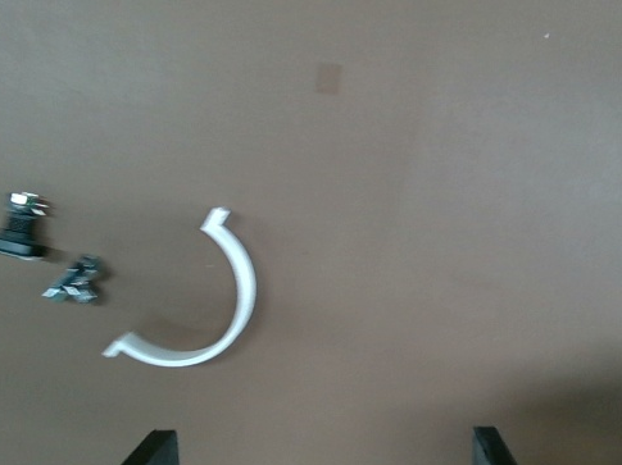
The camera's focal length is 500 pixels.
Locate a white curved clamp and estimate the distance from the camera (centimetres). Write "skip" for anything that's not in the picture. (246, 286), 50.2cm
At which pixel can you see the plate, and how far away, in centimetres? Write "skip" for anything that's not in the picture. skip
